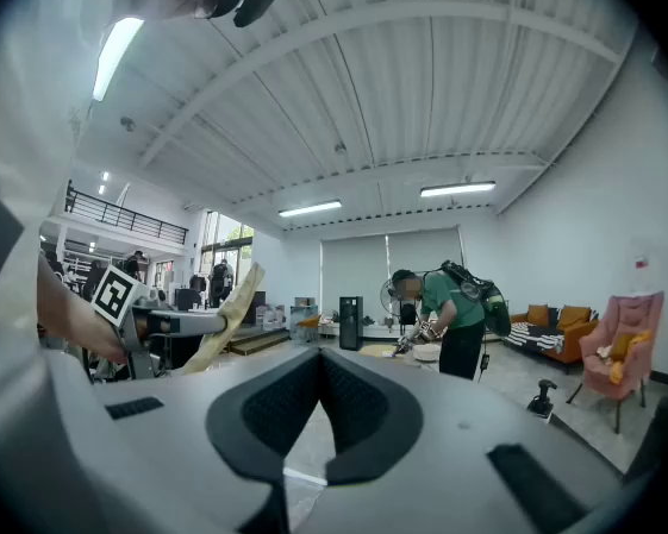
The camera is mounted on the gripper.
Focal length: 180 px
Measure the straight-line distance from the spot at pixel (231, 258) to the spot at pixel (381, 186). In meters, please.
5.541 meters
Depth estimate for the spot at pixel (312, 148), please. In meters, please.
2.046 meters
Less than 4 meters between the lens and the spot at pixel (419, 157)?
yes
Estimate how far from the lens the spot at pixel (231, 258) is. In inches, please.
231.2 inches
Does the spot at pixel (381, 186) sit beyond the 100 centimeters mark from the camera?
yes
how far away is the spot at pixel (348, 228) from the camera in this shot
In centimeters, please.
472.6 centimeters
